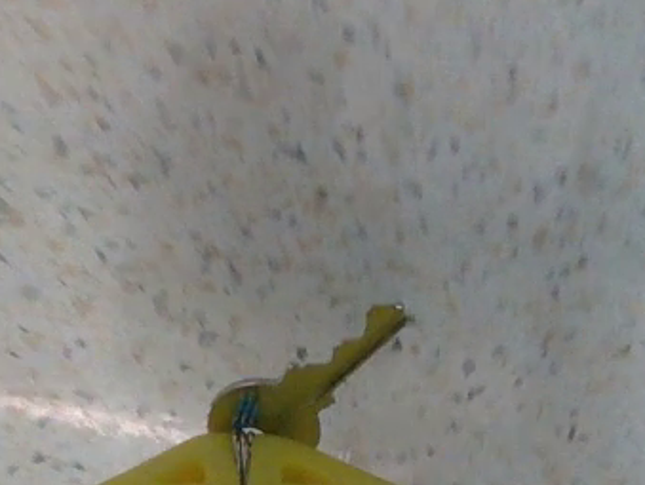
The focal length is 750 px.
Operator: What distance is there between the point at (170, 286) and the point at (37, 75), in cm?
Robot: About 4.5 cm.
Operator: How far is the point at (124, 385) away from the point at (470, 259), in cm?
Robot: approx 6.9 cm
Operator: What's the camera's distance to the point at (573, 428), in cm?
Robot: About 15.0 cm from the camera.
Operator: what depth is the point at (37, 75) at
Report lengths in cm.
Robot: Close to 12.6 cm.
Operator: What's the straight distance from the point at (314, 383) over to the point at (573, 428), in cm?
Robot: roughly 5.0 cm
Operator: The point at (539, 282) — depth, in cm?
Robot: 14.3 cm or so.
